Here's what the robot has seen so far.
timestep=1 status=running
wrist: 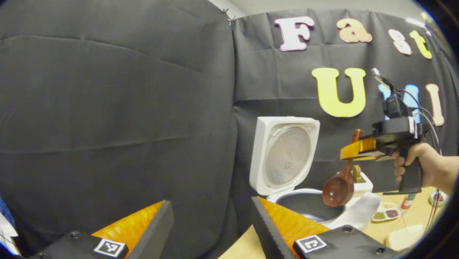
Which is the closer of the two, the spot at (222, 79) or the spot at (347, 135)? The spot at (347, 135)
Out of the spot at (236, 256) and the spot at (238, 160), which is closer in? The spot at (236, 256)
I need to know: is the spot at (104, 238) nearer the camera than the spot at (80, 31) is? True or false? True
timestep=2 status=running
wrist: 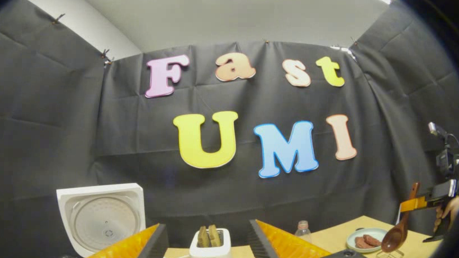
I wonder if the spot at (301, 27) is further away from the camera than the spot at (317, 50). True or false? True
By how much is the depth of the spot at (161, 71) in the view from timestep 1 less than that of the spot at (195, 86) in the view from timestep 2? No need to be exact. 33 centimetres
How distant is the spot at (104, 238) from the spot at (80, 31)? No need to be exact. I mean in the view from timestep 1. 76 centimetres
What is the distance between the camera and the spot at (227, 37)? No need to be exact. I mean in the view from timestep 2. 246 centimetres
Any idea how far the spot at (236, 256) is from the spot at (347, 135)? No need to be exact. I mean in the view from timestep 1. 90 centimetres
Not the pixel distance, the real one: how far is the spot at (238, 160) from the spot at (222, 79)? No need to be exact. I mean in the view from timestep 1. 63 centimetres
